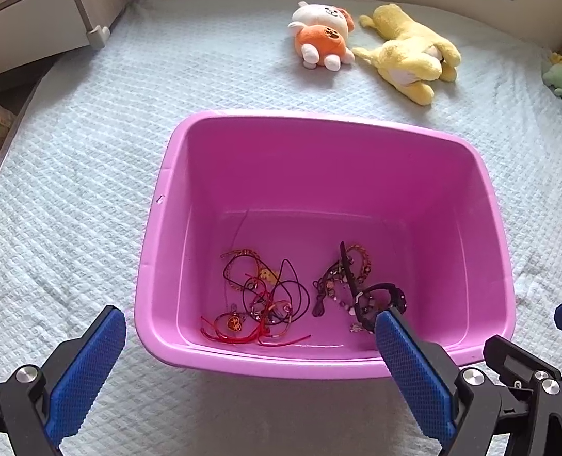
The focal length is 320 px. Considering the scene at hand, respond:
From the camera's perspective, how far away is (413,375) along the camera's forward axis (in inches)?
3.62

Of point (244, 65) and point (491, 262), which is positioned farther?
point (244, 65)

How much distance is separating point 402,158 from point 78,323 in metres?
0.501

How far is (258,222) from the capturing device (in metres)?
0.466

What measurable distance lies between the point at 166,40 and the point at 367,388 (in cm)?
83.2

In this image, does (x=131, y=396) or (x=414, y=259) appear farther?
(x=414, y=259)

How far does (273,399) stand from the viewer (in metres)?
0.372

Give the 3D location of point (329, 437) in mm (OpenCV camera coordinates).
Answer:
(71, 279, 353)

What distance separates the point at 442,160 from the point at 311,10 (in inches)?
18.79

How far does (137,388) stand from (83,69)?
0.710 meters

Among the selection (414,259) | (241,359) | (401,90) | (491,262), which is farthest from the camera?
(401,90)

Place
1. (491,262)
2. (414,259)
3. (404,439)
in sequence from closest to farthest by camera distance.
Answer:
(491,262) → (404,439) → (414,259)

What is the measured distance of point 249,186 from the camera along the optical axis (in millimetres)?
422

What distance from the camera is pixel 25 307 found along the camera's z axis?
380 mm

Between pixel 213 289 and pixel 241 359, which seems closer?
pixel 241 359

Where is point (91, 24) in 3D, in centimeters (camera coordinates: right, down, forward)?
(-40.0, -44.4, 48.9)

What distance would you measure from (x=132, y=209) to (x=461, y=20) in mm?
1171

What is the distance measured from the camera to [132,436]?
0.329 m

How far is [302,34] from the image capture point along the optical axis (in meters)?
0.565

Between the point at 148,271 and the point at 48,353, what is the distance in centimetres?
31.1

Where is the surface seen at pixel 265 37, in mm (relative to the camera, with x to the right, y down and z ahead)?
(-29, -454, 661)

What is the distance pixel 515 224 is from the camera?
50.5 centimetres

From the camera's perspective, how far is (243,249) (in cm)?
44.8
